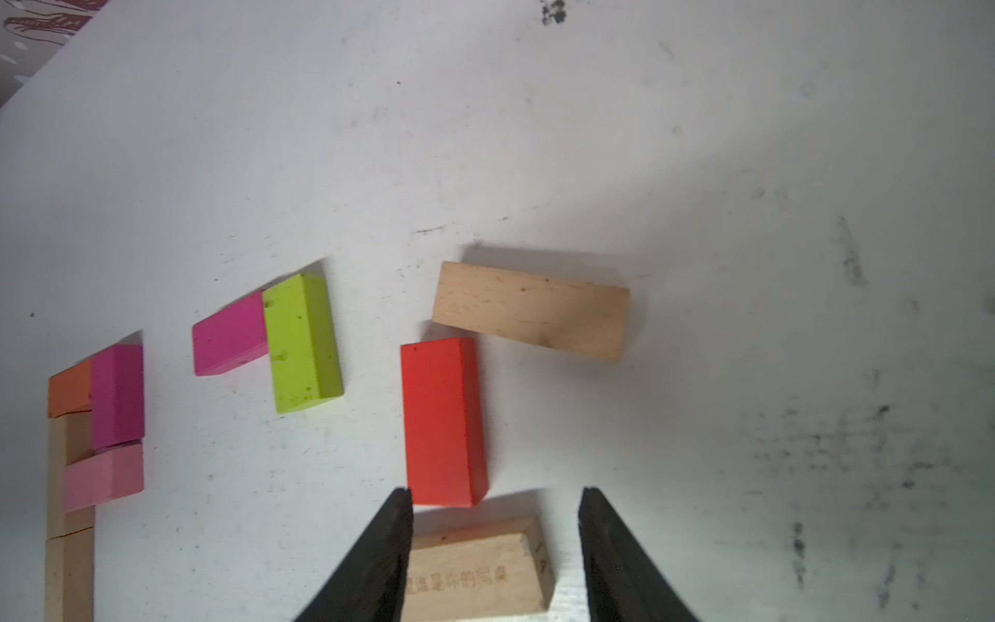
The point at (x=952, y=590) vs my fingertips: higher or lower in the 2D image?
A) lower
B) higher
A
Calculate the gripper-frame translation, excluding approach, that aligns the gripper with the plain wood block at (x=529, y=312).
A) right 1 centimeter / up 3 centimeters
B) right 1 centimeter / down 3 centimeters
A
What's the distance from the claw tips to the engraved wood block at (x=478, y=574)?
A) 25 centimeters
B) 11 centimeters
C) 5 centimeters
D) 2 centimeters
C
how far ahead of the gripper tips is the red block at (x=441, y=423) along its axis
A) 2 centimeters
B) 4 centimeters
B
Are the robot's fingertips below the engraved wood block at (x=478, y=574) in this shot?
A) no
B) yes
A
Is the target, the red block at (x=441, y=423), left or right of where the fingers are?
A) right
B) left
B
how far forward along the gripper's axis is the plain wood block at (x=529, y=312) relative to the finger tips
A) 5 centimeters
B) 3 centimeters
A
